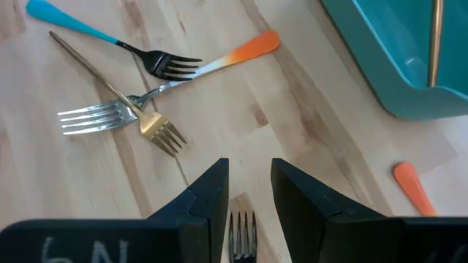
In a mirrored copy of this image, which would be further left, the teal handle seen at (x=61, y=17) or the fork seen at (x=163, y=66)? the fork
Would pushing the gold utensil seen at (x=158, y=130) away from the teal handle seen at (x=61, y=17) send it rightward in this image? yes
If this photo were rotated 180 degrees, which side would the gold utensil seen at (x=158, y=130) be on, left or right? right
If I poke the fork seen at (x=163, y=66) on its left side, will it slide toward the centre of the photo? yes
